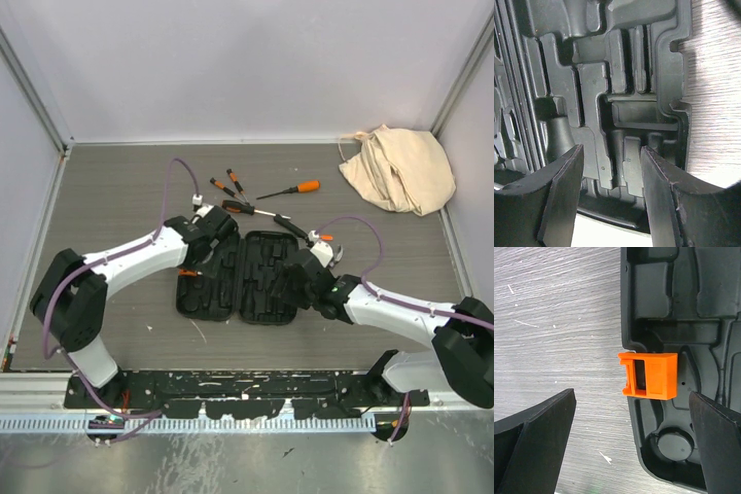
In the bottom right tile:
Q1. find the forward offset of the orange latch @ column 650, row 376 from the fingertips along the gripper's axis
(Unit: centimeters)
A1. 1.3 cm

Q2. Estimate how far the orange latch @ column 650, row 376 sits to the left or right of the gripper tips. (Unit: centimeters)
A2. 1.4 cm to the right

